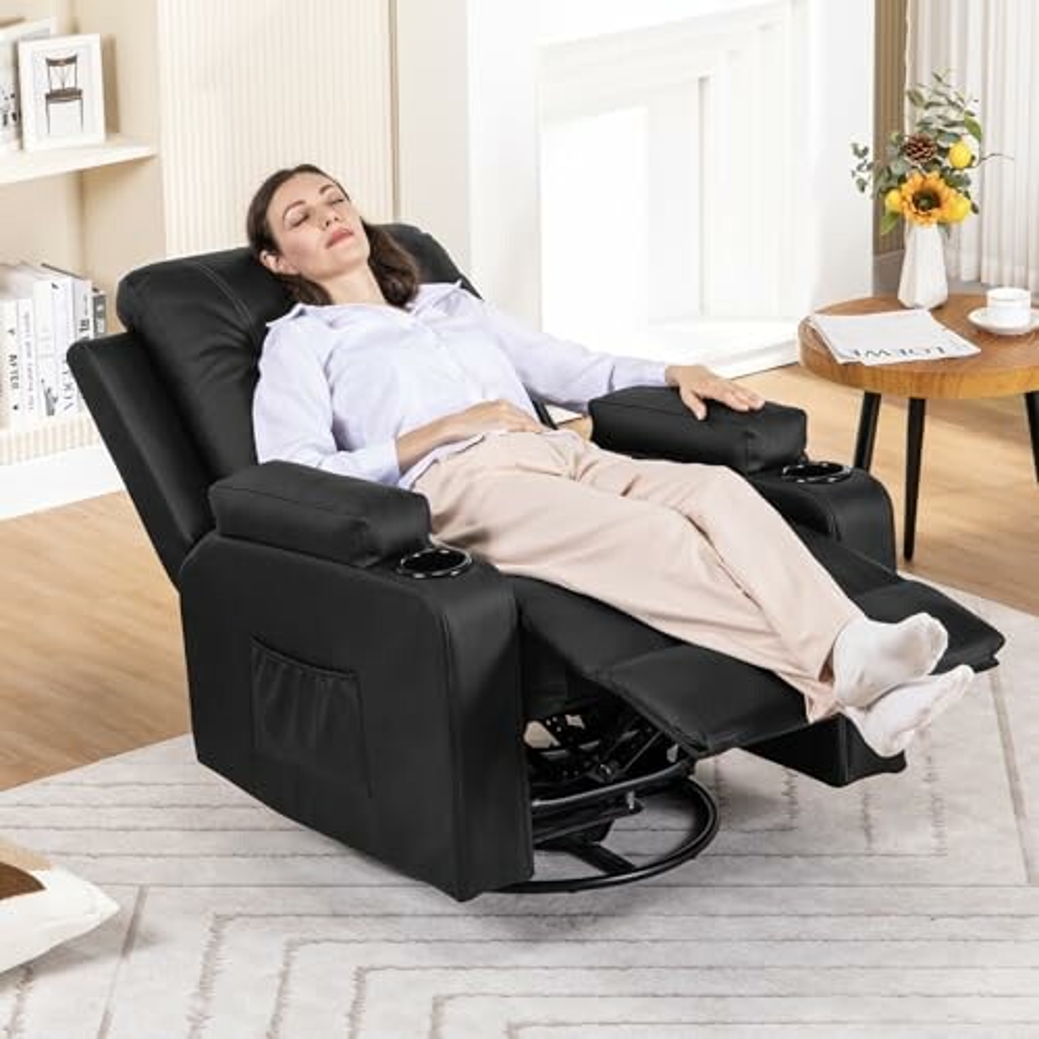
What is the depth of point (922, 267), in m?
6.28
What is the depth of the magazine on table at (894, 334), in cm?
595.4
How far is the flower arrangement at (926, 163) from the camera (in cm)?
622.2
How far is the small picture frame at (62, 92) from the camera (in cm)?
649.7
